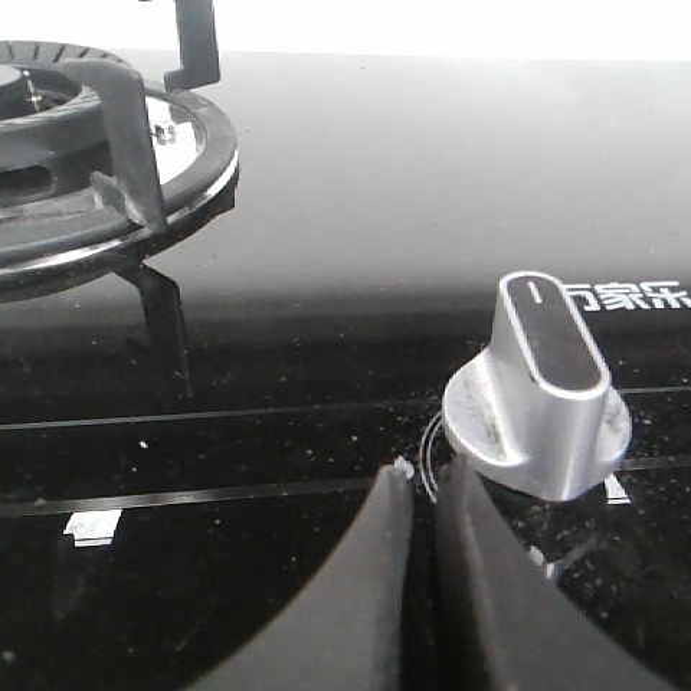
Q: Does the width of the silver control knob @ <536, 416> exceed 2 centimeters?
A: yes
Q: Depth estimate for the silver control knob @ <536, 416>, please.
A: 14.2 centimeters
